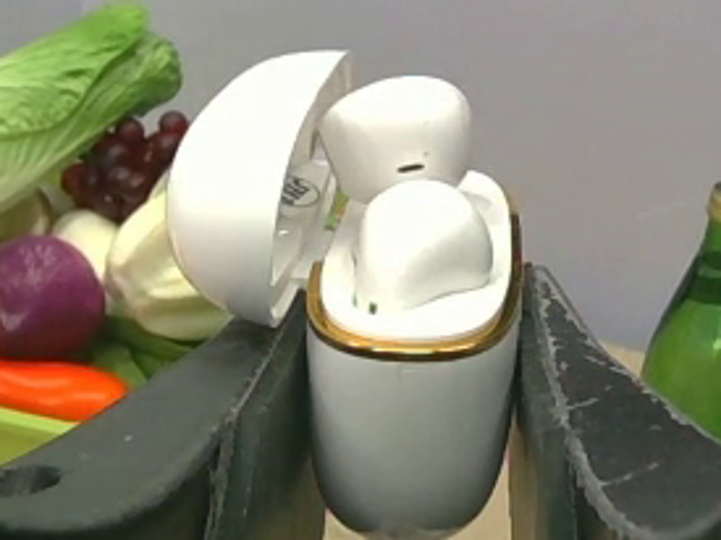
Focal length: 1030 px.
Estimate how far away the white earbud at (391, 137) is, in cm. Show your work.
Actual span: about 1.8 cm
Opposite edges: (326, 151), (470, 122)
Span in pixels = sqrt((470 - 326)^2 + (151 - 122)^2) = 147 px
Depth = focal length * actual span / span in pixels = 1030 * 1.8 / 147 = 12.6 cm
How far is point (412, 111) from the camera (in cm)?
12.0
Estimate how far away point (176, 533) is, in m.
0.062
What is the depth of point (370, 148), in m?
0.117
